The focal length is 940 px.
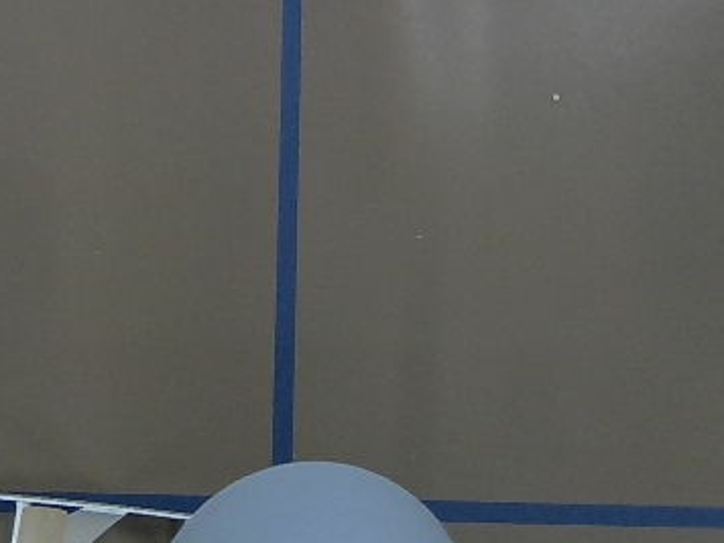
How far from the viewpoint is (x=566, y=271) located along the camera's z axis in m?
0.49

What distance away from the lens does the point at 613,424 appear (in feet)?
1.58

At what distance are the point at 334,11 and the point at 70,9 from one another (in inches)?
5.49

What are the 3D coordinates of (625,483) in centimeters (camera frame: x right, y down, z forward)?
(12.9, 10.4, 47.8)

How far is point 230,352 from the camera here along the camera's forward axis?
0.47m

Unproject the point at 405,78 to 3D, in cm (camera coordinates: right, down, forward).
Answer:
(2.3, -10.2, 49.9)

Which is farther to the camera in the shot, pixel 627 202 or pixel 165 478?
pixel 627 202

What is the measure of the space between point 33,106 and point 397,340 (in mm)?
222

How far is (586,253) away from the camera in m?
0.49

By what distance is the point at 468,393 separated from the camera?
0.48 m

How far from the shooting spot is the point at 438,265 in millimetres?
485

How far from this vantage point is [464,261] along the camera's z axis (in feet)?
1.60

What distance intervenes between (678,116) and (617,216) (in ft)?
0.21

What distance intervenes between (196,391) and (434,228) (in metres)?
0.15

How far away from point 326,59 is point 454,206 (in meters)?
0.10

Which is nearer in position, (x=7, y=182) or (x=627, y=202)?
(x=7, y=182)

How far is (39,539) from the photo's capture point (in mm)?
276

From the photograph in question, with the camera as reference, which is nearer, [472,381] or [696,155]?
[472,381]

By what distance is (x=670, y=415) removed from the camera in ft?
1.59

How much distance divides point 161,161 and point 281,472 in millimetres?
311

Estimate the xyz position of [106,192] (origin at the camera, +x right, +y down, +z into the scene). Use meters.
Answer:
(-0.130, -0.040, 0.471)
